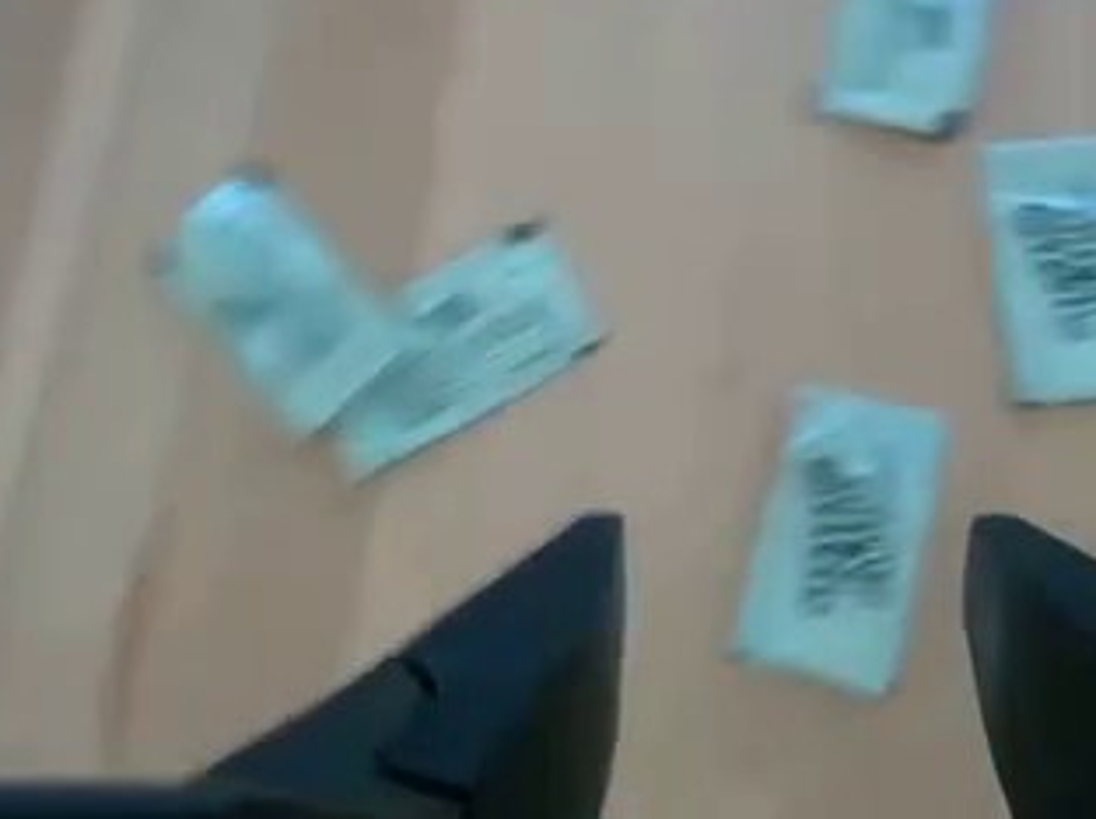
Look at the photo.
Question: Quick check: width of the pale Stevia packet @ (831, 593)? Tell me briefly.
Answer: 3.5 centimeters, roughly.

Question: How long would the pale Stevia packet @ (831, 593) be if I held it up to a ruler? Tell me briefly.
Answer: around 6.0 centimeters

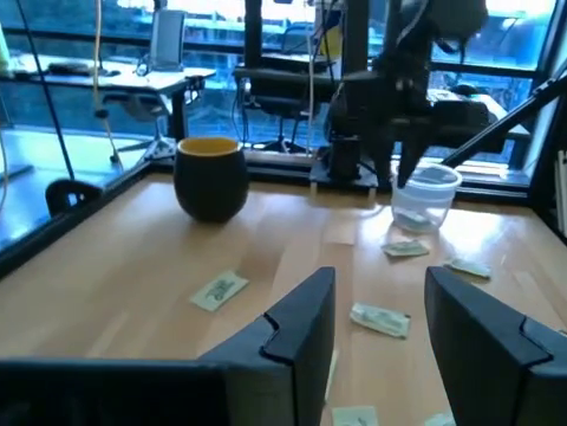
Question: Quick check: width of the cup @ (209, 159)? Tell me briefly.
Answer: 9.9 centimeters, roughly.

